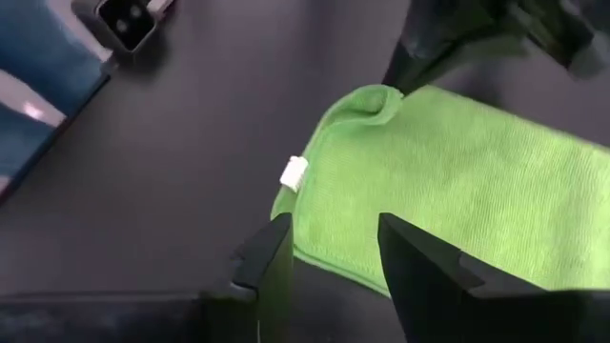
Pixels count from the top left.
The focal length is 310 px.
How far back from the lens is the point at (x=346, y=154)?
Around 8.7 in
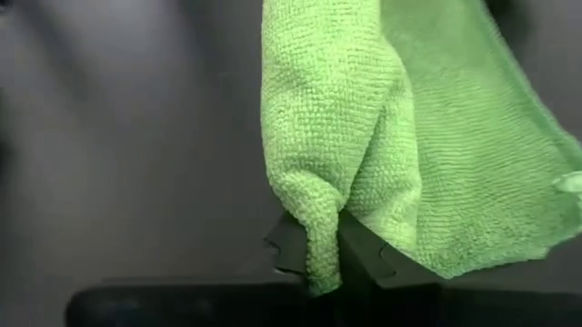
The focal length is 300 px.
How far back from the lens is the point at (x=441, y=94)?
Around 5.1 in
